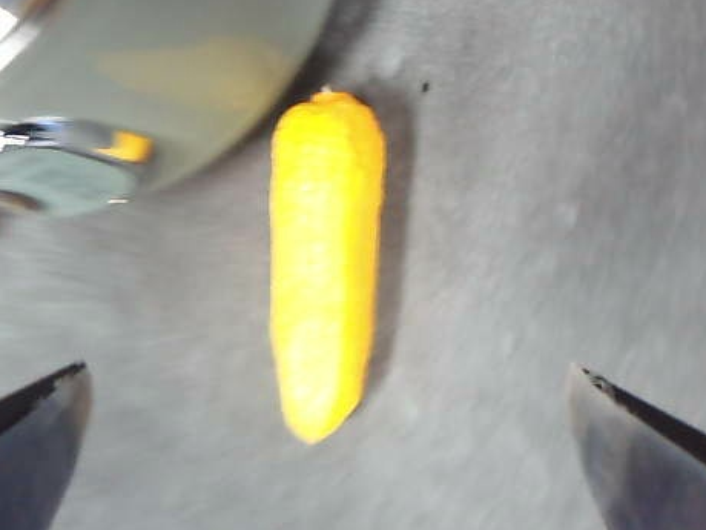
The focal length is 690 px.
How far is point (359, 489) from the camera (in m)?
0.286
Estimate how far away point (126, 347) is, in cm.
33.4
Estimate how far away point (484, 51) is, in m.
0.277
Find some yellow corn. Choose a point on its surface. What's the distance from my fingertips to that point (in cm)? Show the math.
Where the fingertips would meet: pixel (349, 415), depth ~ 12.3 cm
Yellow corn: pixel (329, 148), depth ~ 26.2 cm
Forward = object depth - fingertip depth = 26.2 - 12.3 = 13.9 cm
Right of the fingertips ~ -0.7 cm
Down from the fingertips ~ -6.8 cm
Straight-line distance = sqrt(forward**2 + right**2 + down**2) = sqrt(13.9**2 + (-0.7)**2 + (-6.8)**2) = 15.5 cm
